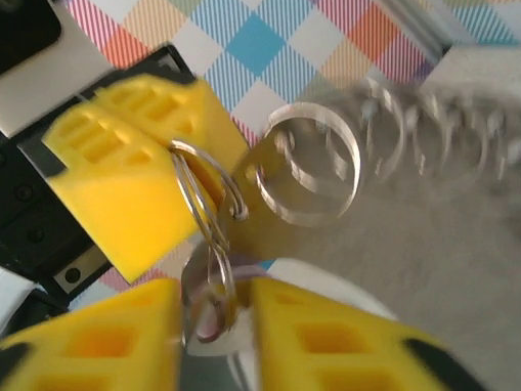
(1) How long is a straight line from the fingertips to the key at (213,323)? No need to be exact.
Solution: 5 mm
